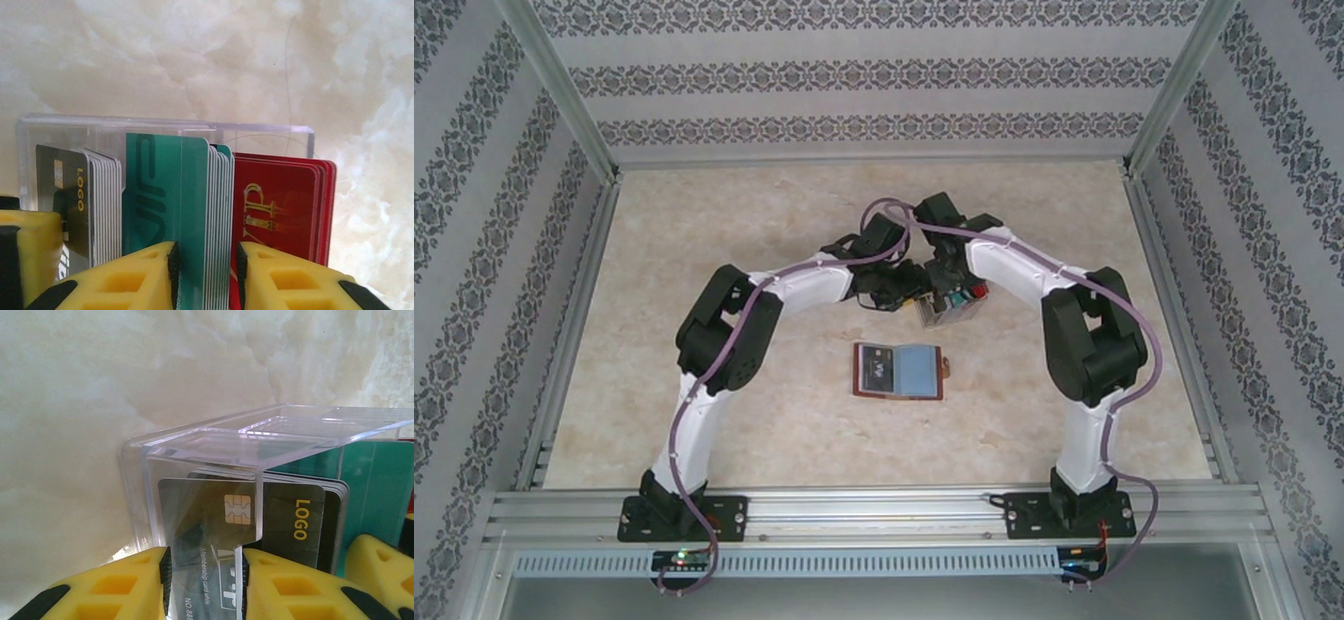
fingertips → the tray at pixel (207, 448) (centimeters): 4.2
